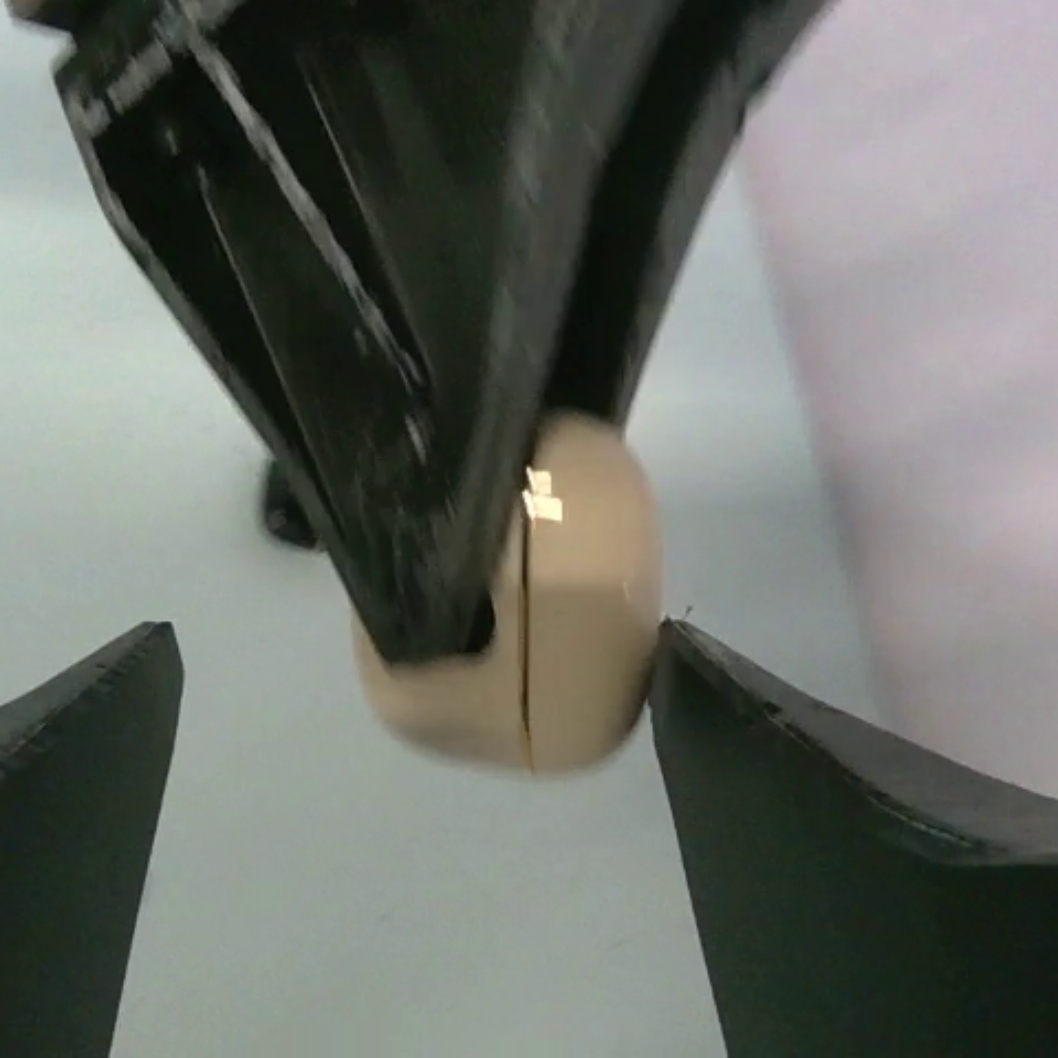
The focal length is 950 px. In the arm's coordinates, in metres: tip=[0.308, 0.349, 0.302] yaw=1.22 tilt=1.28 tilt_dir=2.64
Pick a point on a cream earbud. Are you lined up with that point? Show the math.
Cream earbud: pixel (530, 706)
Where the gripper would land if lowered vertically: (414, 641)
Error right in the picture ≈ 0.005 m
Error up in the picture ≈ -0.014 m
Picture right, in the arm's axes = (cos(yaw), sin(yaw)) = (cos(1.22), sin(1.22)) = (0.344, 0.939)
Picture up, in the arm's axes = (-sin(yaw), cos(yaw)) = (-0.939, 0.344)
Move = error right × picture right + error up × picture up = 0.005 × (0.344, 0.939) + (-0.014) × (-0.939, 0.344) = (0.015, 0.000) m
New position = tip + move = (0.308, 0.349) + (0.015, 0.000) = (0.323, 0.349) m
Distance to move = √(0.015² + 0.000²) = 0.015 m
Lined up (within 0.02 m)? 0.015 < 0.02, so yes
